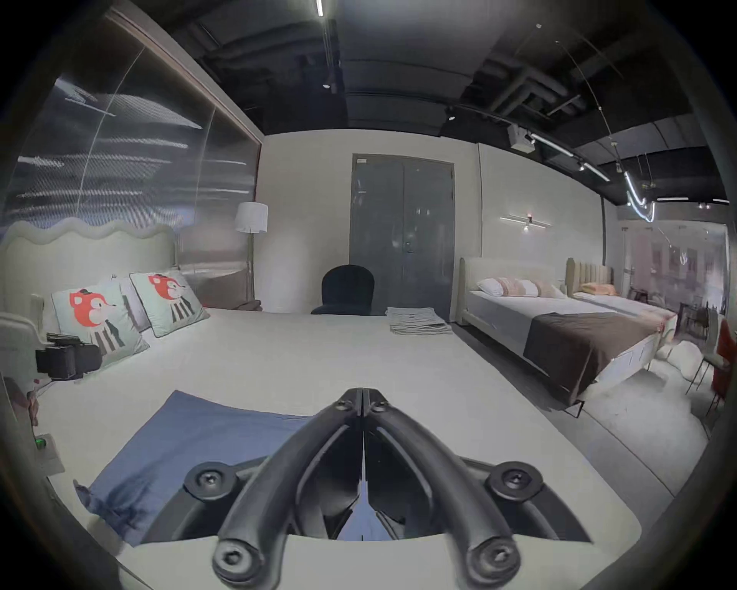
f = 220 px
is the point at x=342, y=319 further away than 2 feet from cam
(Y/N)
Y.
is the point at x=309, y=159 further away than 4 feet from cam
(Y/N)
Y.
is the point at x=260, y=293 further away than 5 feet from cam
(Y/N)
Y.
